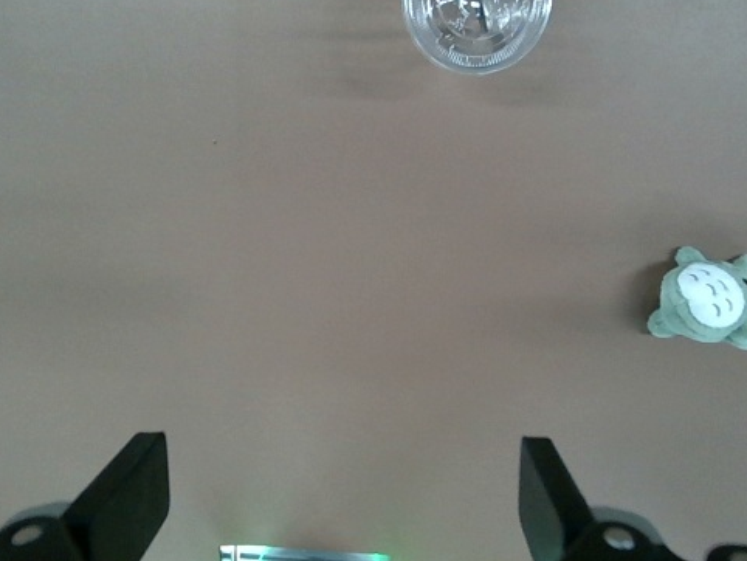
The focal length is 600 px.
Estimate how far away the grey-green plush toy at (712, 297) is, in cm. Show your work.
Physical size ≈ 7.4 cm
Endpoints: (706, 342), (718, 262)
Size in pixels = √((718 - 706)² + (342 - 262)²) = 81 px
Depth = focal length × physical size / size in pixels = 600 × 7.4 / 81 = 54.8 cm
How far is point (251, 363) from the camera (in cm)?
62.4
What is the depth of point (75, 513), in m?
0.114
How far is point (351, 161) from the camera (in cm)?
56.7
